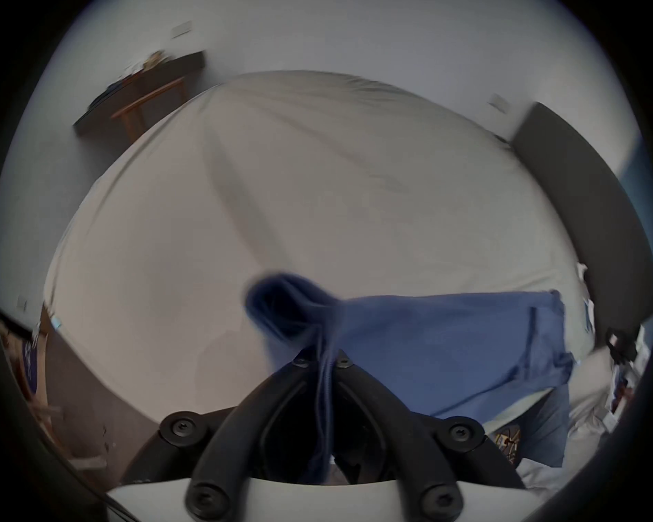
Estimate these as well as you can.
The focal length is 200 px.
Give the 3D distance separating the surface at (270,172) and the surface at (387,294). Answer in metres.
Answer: 0.257m
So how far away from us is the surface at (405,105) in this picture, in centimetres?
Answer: 63.4cm
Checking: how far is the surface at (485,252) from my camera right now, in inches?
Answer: 11.2in
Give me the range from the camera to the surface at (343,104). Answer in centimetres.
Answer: 50.7cm
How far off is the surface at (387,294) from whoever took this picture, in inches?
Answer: 8.7in
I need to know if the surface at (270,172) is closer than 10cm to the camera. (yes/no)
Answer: No
